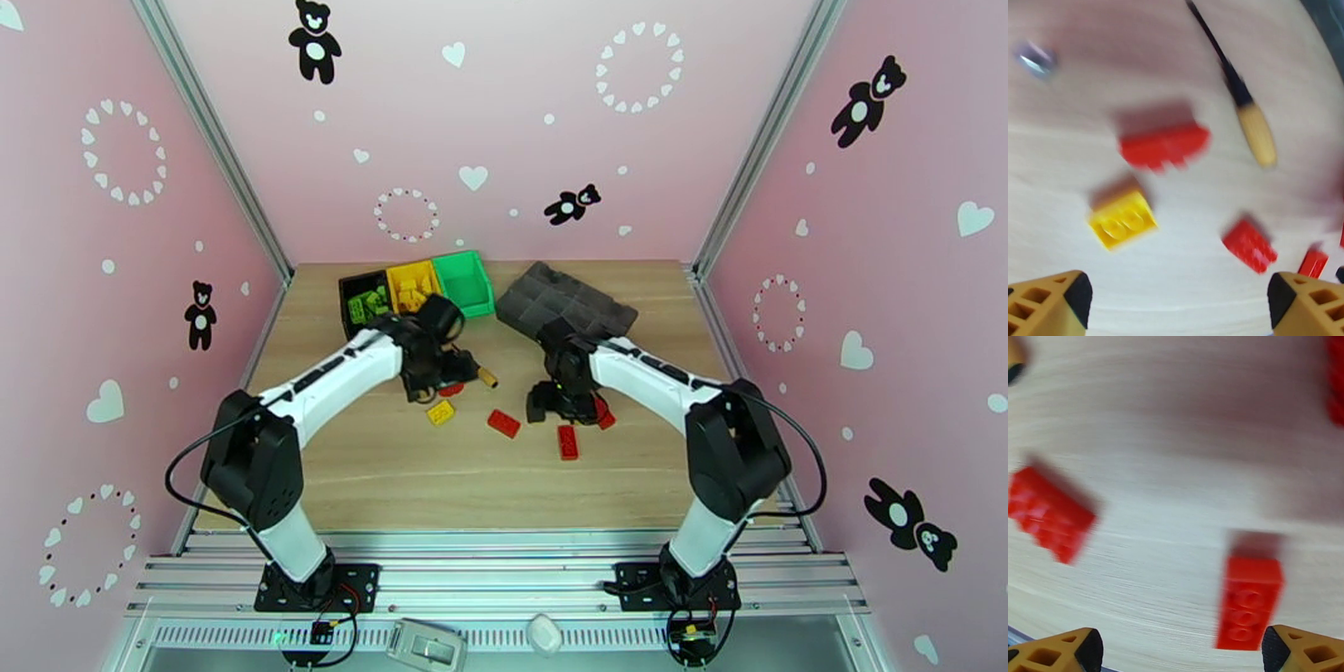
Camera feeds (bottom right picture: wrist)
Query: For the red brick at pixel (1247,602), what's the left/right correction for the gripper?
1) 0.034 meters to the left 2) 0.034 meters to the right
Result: 2
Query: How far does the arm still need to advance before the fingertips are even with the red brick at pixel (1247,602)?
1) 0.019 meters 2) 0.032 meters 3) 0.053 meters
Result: 2
